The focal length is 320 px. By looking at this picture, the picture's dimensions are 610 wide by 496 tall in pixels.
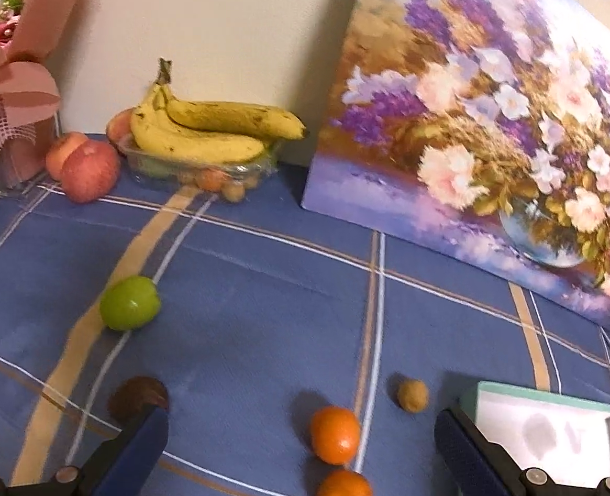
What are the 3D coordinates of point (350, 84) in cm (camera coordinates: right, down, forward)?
(4.6, -17.2, 30.2)

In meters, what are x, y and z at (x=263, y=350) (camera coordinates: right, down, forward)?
(-0.032, 0.078, 0.237)

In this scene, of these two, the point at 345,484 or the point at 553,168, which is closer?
the point at 345,484

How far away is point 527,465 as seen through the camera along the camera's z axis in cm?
19.1

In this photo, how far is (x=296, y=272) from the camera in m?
0.30

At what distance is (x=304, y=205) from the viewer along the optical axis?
37.6cm

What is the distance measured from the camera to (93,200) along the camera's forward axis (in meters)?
0.33

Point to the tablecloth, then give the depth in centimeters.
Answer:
(241, 298), 26.7 centimeters

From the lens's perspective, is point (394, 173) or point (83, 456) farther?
point (394, 173)

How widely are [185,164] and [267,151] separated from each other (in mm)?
94

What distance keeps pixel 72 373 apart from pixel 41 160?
334 millimetres

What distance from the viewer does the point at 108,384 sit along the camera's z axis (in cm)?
18.8

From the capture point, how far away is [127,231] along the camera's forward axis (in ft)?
0.99

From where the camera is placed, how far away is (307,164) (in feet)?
1.48

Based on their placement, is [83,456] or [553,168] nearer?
[83,456]

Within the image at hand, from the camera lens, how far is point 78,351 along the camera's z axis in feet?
0.65

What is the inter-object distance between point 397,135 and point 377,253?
0.13 metres

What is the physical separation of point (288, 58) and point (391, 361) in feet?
1.20
